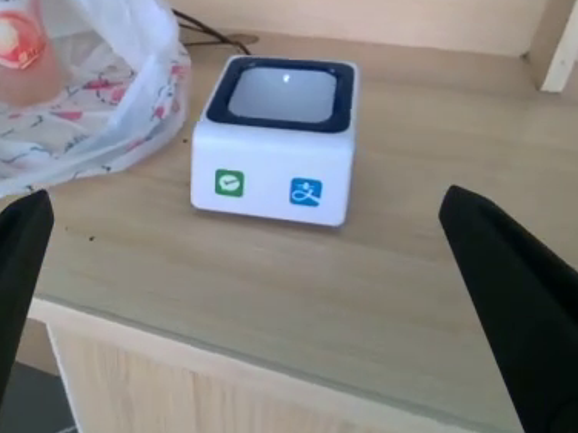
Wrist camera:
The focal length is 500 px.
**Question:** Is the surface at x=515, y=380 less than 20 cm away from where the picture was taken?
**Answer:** yes

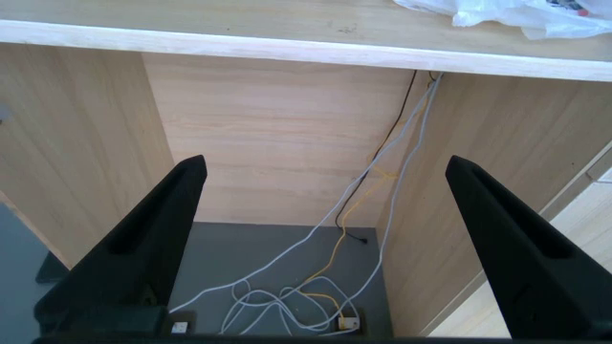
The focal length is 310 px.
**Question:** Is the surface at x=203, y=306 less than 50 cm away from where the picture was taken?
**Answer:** no

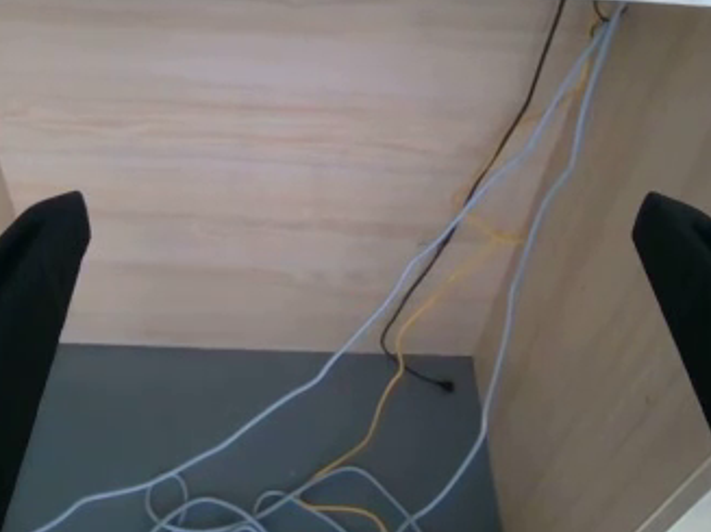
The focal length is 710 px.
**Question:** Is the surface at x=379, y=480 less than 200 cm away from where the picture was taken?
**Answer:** yes

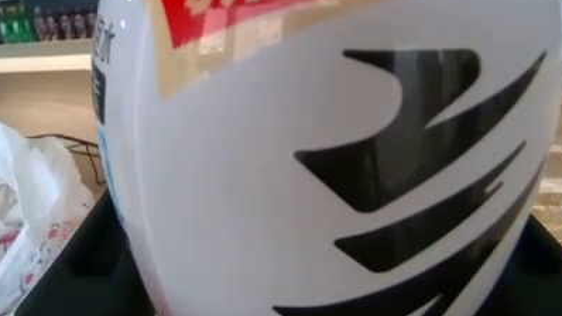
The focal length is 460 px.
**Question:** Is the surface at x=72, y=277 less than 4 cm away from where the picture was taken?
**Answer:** no

